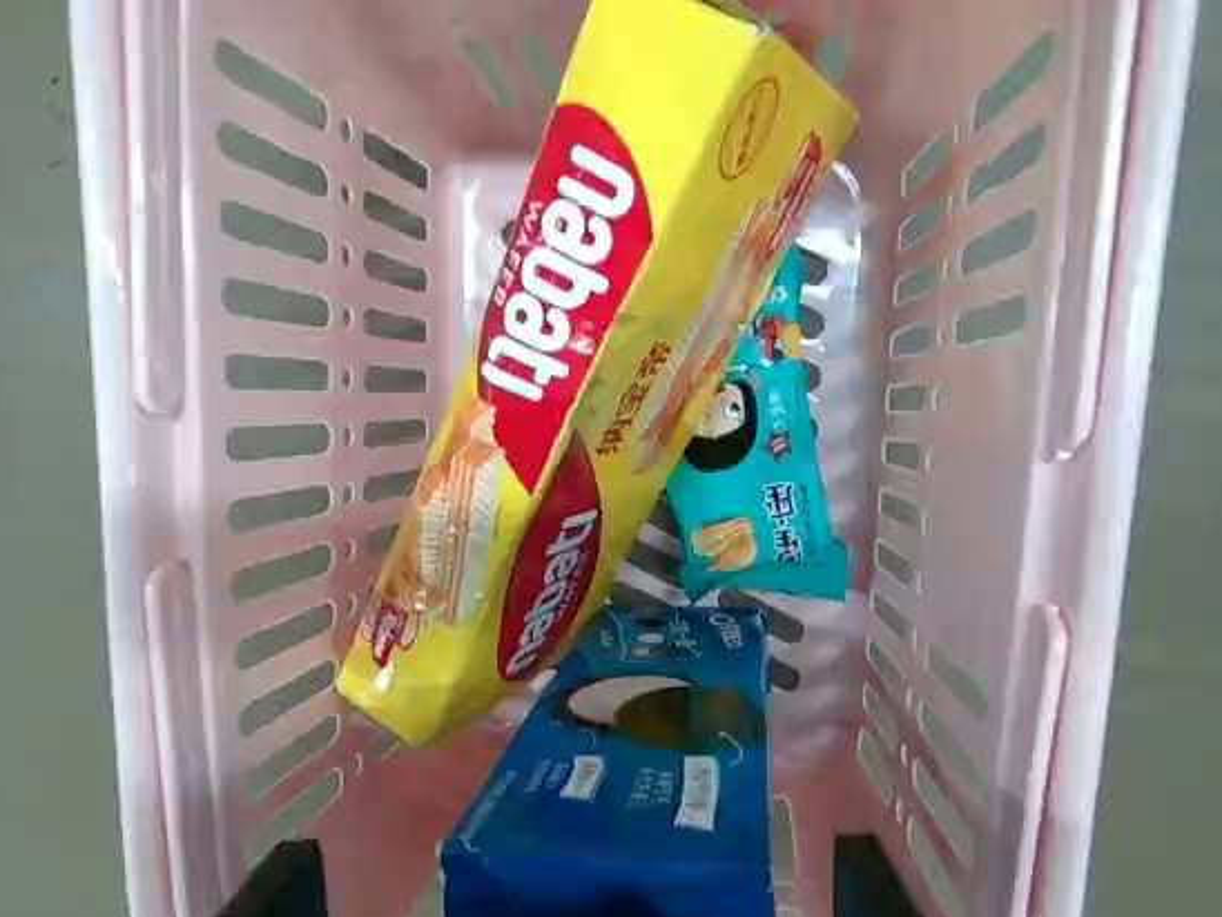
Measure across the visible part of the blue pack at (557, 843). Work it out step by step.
Actual size ≈ 5.7 cm
Edge pixels: (442, 847), (767, 837)
Size in the image = sqrt((767 - 442)^2 + (847 - 837)^2) = 325 px
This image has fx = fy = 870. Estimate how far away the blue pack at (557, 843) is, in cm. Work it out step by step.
Depth = focal length * actual size / size in the image = 870 * 5.7 / 325 = 15.3 cm
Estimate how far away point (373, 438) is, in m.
0.27
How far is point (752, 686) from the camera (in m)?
0.23
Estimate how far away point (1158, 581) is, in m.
0.30
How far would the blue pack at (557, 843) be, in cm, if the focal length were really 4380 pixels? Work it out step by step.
Depth = focal length * actual size / size in the image = 4380 * 5.7 / 325 = 76.8 cm
